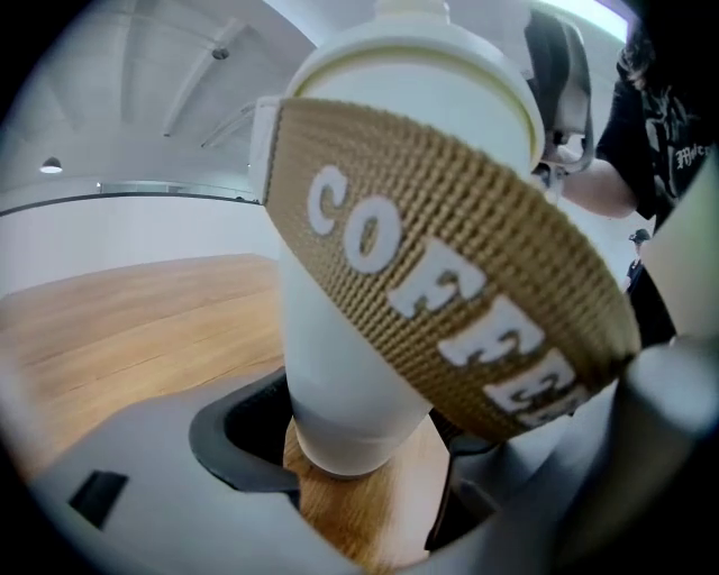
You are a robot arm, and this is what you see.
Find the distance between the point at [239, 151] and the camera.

Its depth is about 363.0cm.

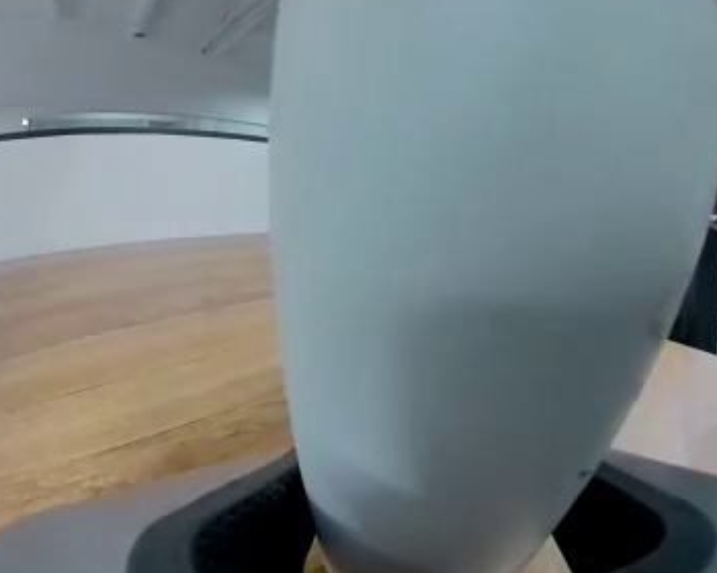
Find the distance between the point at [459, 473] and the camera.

Its depth is about 7.0cm.

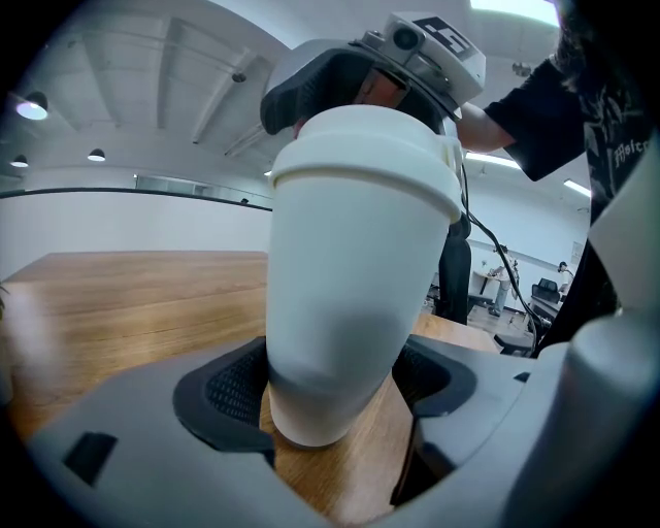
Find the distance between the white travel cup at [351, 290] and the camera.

Its depth is about 5.7cm.

